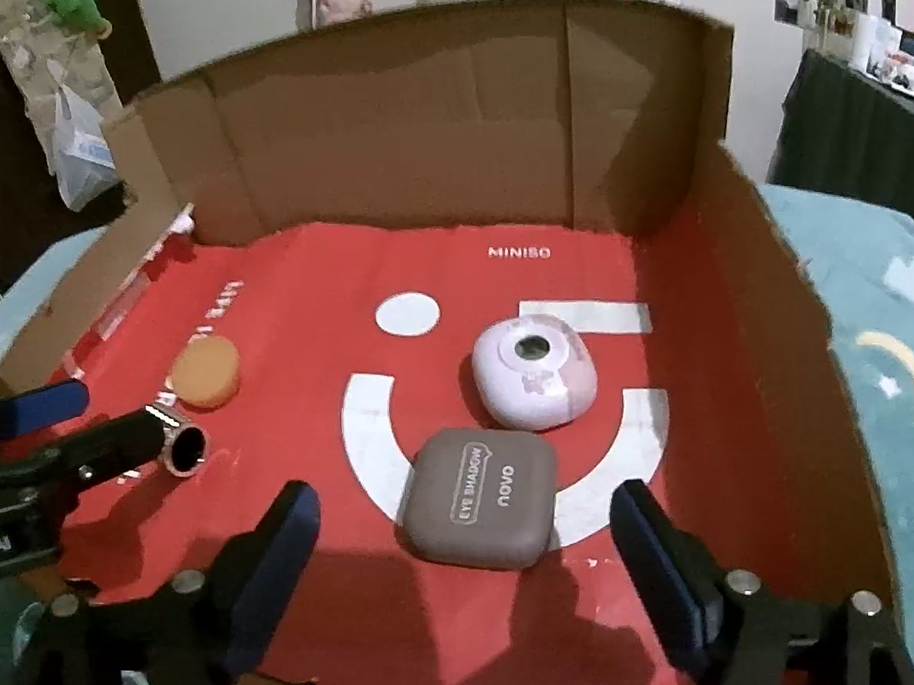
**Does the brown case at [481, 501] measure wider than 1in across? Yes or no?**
yes

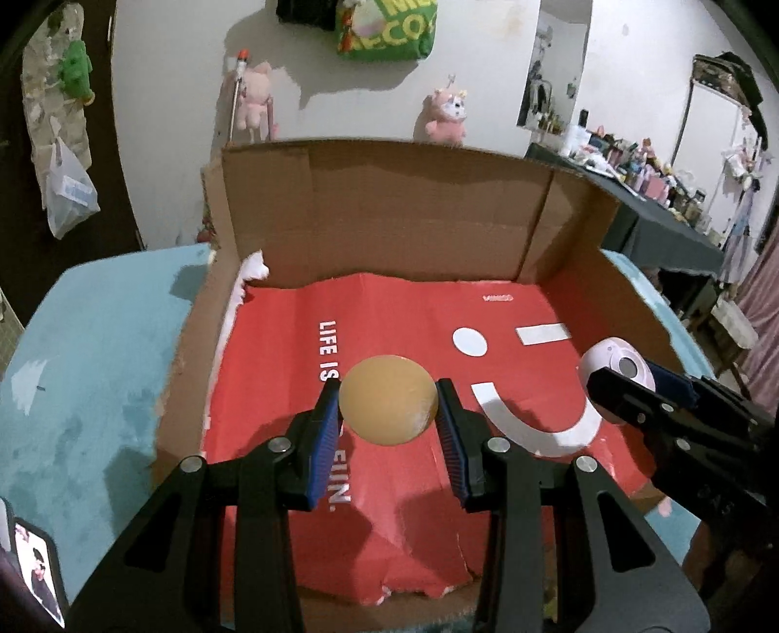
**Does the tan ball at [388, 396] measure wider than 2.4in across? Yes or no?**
no

